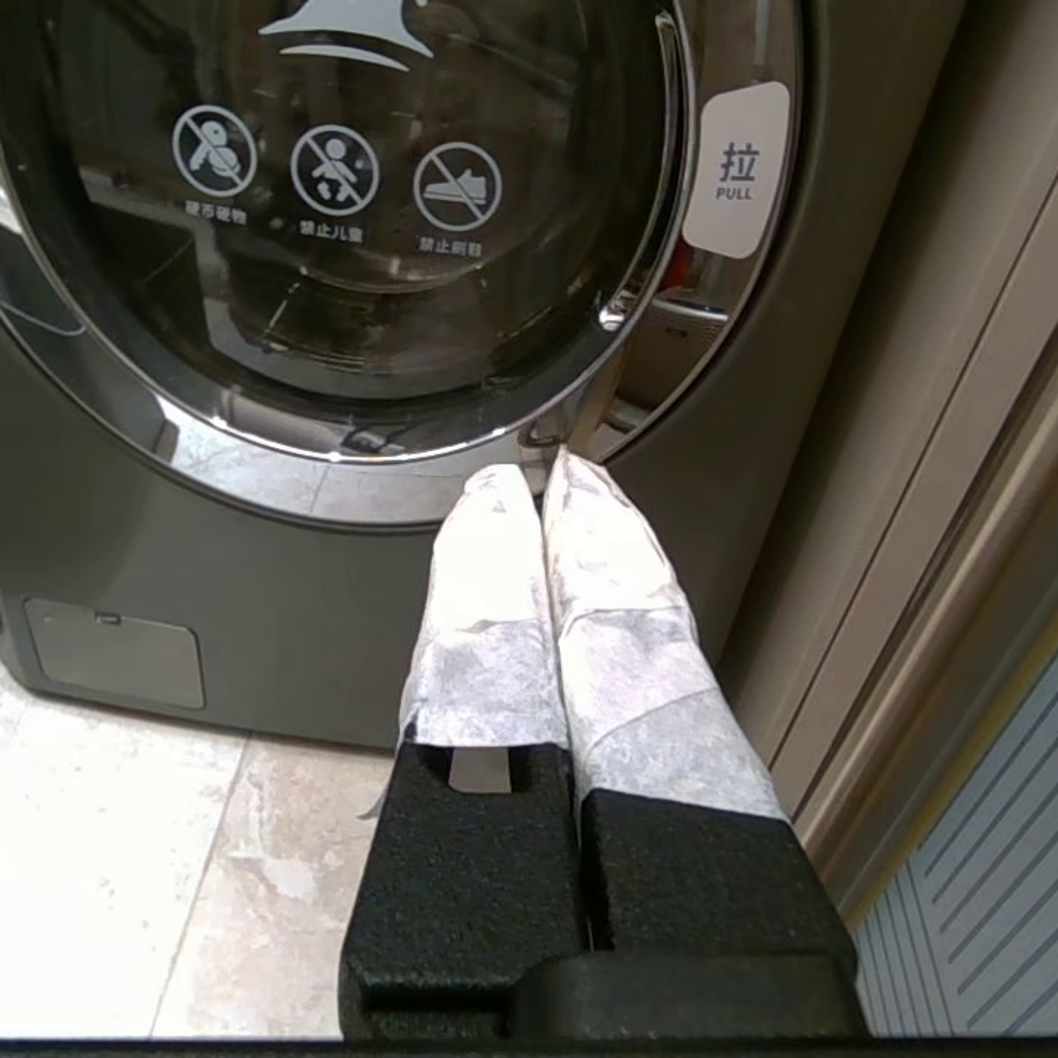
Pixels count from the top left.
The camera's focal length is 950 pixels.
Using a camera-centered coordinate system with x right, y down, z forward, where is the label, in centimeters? (16.7, -23.6, 54.6)
